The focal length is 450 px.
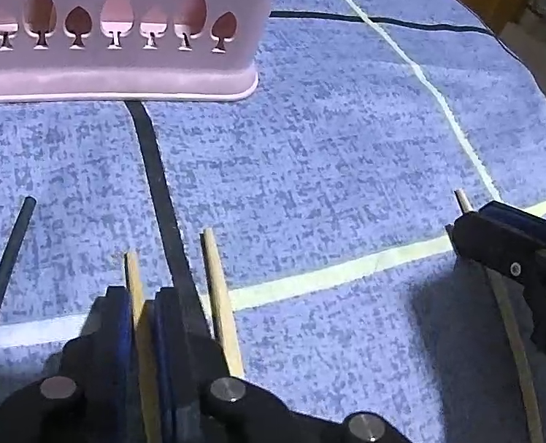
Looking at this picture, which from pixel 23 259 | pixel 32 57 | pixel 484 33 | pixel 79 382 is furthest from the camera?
pixel 484 33

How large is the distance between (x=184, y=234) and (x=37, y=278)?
0.049 m

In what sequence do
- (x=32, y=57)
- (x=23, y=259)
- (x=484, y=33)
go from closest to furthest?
1. (x=23, y=259)
2. (x=32, y=57)
3. (x=484, y=33)

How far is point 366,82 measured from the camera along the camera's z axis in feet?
0.743

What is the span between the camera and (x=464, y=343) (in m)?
0.161

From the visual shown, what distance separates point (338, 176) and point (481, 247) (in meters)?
0.069

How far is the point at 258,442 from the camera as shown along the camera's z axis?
2.79 inches

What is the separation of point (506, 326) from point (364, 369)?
0.261ft

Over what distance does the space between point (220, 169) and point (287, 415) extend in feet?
0.342

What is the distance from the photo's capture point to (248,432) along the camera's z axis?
73mm

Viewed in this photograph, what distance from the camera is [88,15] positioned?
0.137 metres

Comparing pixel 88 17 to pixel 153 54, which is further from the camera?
pixel 153 54

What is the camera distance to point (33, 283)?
0.384ft

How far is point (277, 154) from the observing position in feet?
0.579

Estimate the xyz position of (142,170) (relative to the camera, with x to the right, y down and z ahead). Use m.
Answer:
(-0.045, -0.018, 0.151)

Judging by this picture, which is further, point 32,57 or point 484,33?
point 484,33

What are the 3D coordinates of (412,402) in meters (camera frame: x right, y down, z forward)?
(0.051, 0.061, 0.141)

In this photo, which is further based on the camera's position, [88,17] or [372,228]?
[372,228]

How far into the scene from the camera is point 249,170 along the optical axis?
0.167 metres

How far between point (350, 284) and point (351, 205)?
0.034m

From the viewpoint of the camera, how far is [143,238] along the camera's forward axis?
138 mm

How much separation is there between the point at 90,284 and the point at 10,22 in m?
0.098

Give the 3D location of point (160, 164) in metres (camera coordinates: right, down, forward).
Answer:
(-0.040, -0.020, 0.155)
